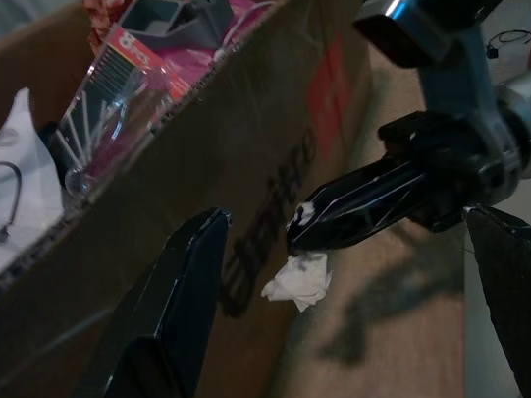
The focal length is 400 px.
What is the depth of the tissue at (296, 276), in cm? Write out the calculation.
Real size ≈ 2.4 cm
Edges: (279, 270), (328, 287)
Size in pixels = √((328 − 279)² + (287 − 270)²) = 52 px
Depth = focal length × real size / size in pixels = 400 × 2.4 / 52 = 18.5 cm
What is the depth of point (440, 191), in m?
0.202
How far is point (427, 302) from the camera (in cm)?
24.8
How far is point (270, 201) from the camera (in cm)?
21.6
